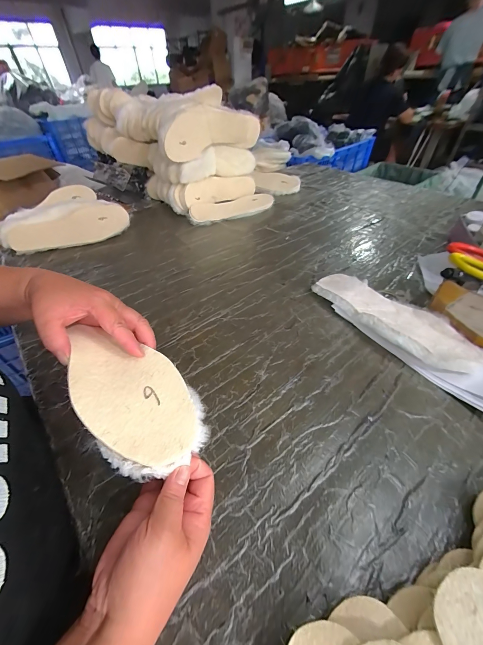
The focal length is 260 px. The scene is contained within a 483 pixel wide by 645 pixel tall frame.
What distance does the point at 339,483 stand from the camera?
10.68 inches

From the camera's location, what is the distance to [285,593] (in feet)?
0.698

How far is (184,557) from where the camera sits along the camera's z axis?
18.9 cm

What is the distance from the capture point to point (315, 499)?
0.262m

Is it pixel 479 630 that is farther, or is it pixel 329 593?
pixel 329 593

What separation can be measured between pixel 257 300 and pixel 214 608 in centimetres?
40.7

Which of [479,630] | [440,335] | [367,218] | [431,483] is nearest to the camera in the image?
[479,630]

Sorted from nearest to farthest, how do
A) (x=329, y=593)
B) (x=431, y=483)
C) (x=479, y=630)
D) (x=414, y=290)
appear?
(x=479, y=630)
(x=329, y=593)
(x=431, y=483)
(x=414, y=290)

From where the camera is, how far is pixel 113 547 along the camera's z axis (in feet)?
0.662

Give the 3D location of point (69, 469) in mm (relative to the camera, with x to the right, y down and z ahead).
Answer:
(-188, 161, 280)

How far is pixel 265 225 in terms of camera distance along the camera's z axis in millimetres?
743

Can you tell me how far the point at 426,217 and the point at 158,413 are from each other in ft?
2.886

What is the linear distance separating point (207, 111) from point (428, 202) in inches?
28.12

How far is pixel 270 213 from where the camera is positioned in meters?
0.801

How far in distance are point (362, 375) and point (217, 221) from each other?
1.923 ft

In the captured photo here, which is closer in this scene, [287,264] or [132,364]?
[132,364]

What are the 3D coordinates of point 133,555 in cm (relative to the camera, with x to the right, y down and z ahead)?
(-7.4, 16.0, 17.5)

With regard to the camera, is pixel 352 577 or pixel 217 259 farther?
pixel 217 259

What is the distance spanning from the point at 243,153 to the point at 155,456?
0.836 m

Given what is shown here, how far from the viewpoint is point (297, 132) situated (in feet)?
4.604

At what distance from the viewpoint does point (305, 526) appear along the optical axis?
24.6 centimetres

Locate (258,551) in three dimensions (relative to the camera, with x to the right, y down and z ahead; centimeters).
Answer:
(1.5, 20.9, 23.3)

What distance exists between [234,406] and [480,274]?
0.405m
